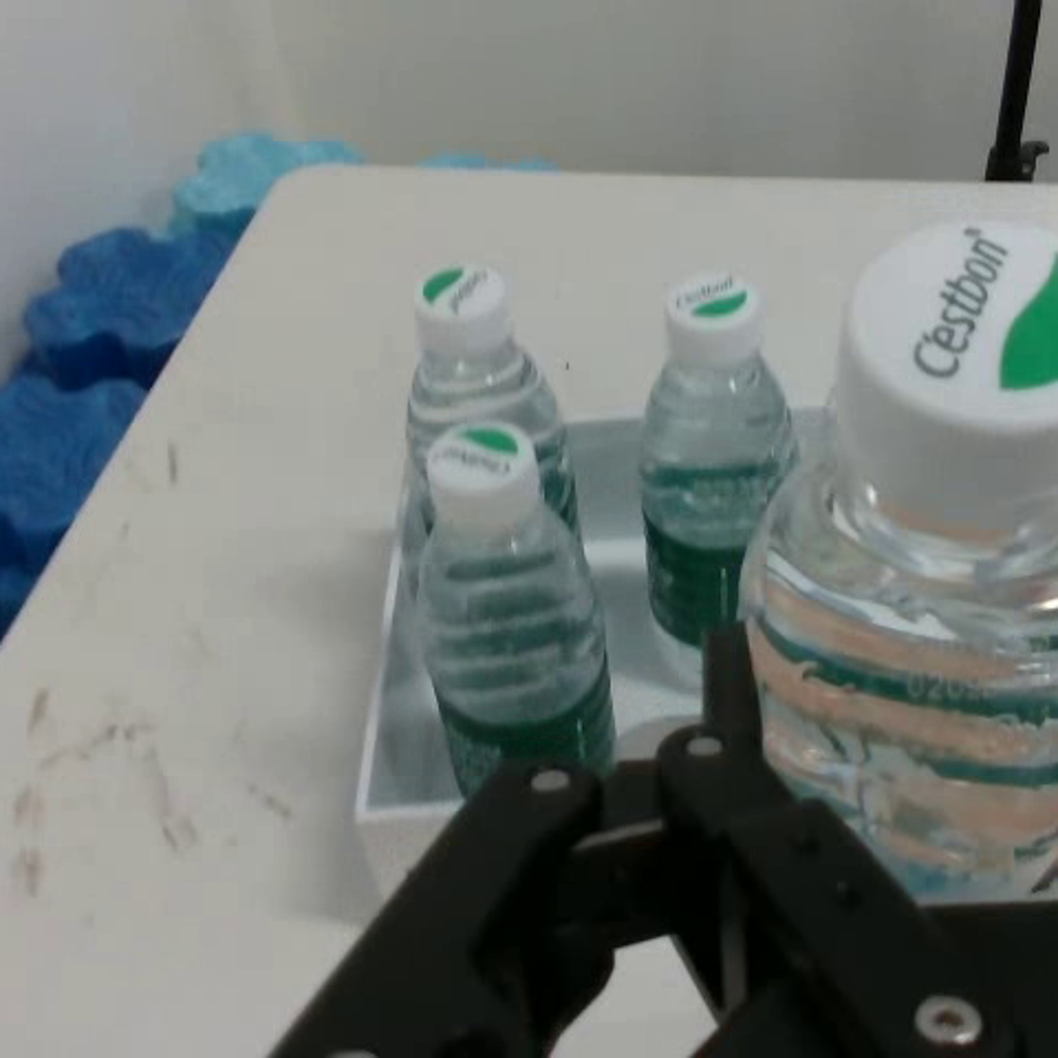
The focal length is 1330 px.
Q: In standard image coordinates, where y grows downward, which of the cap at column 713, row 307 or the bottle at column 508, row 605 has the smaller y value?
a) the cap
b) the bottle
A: a)
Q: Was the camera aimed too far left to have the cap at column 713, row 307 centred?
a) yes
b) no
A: a)
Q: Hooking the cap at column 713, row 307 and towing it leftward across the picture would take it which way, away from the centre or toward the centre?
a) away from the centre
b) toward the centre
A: b)
